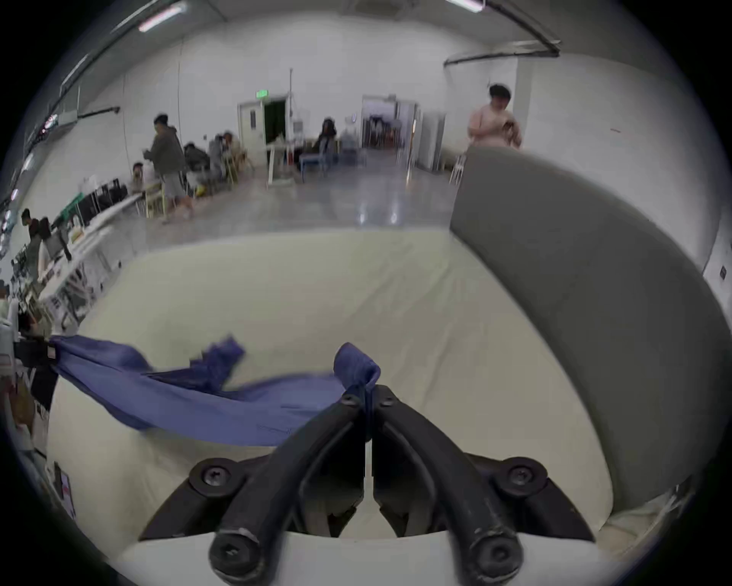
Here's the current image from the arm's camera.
farther target (point (214, 147), point (262, 225)): Point (214, 147)
farther target (point (362, 283), point (531, 421)): Point (362, 283)
farther target (point (432, 137), point (360, 321)): Point (432, 137)
point (306, 390) observed depth: 15.9 inches
est. distance point (360, 321) to point (362, 283): 6.0 inches
